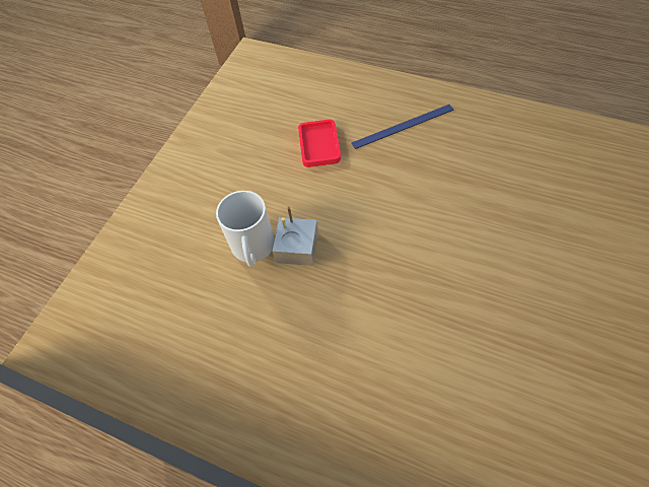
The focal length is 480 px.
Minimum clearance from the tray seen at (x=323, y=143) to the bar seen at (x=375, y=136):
3 centimetres
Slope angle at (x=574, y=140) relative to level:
0 deg
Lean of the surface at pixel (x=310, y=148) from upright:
90 deg
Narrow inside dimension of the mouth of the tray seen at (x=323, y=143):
7 centimetres
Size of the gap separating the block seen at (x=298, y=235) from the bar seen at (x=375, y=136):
22 centimetres
